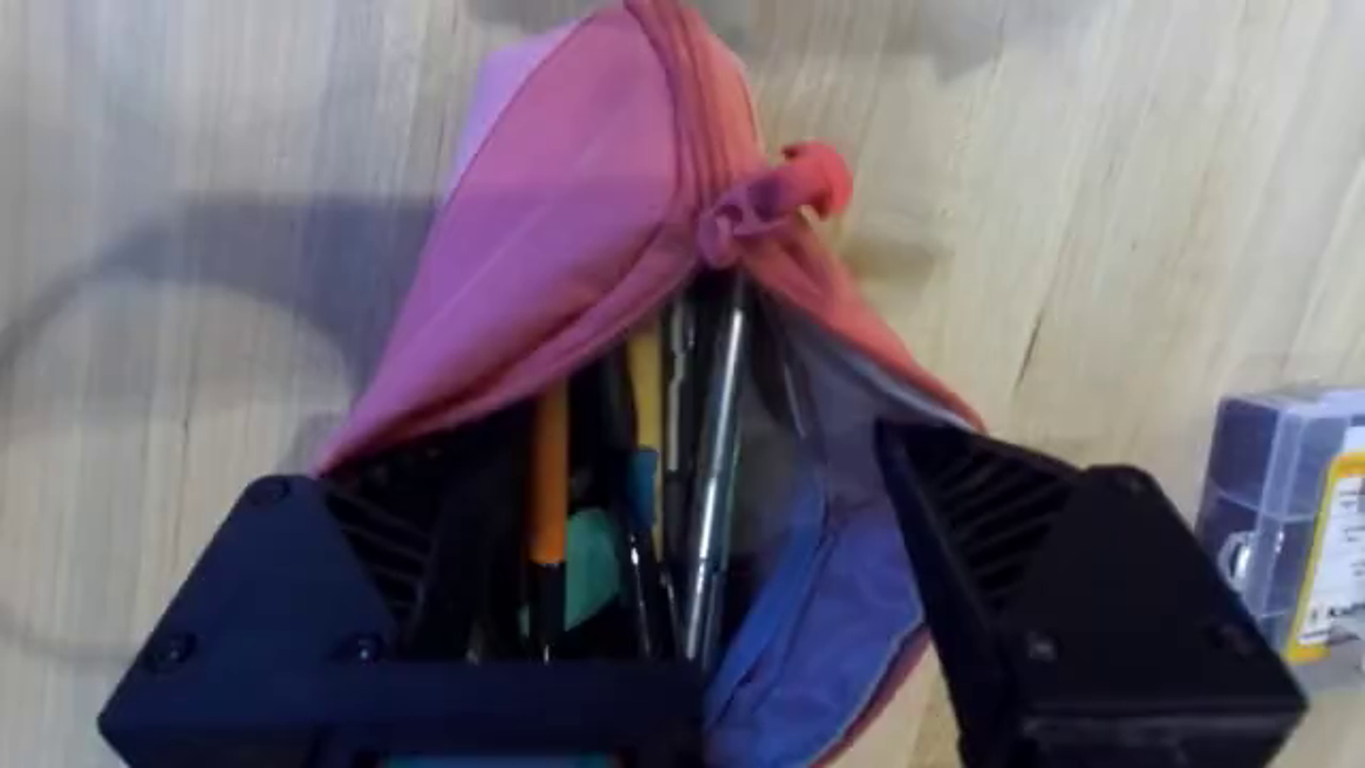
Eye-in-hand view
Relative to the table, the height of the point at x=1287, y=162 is 0.000 m.
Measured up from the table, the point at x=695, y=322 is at 0.062 m.
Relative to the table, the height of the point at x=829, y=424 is 0.080 m.
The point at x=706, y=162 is 0.077 m above the table.
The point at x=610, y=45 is 0.045 m above the table.
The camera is 0.240 m above the table.
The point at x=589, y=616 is 0.065 m above the table.
